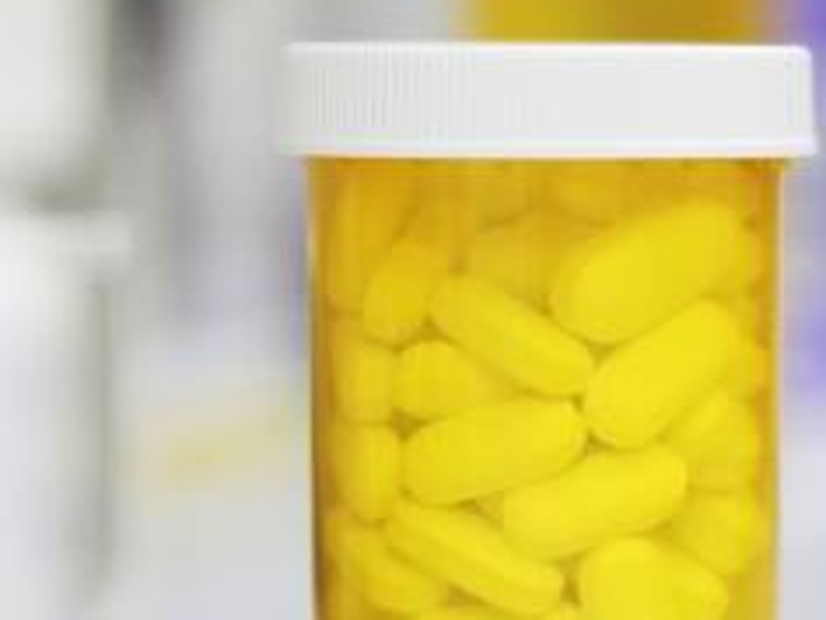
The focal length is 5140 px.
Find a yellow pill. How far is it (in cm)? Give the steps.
Pixel: (645, 271)
Edge pixels: (554, 313), (740, 222)
Size in the image = √((740 - 554)² + (313 - 222)²) = 207 px
Physical size ≈ 1.8 cm
Distance = focal length × physical size / size in the image = 5140 × 1.8 / 207 = 44.7 cm
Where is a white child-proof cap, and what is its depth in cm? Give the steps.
Pixel: (547, 99)
Edge pixels: (281, 99), (813, 113)
Size in the image = √((813 - 281)² + (113 - 99)²) = 532 px
Physical size ≈ 4.7 cm
Distance = focal length × physical size / size in the image = 5140 × 4.7 / 532 = 45.4 cm
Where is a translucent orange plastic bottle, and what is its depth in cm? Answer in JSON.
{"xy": [547, 418], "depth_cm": 44.9}
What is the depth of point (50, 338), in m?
0.435
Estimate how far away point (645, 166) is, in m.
0.455
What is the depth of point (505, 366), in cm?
45.0
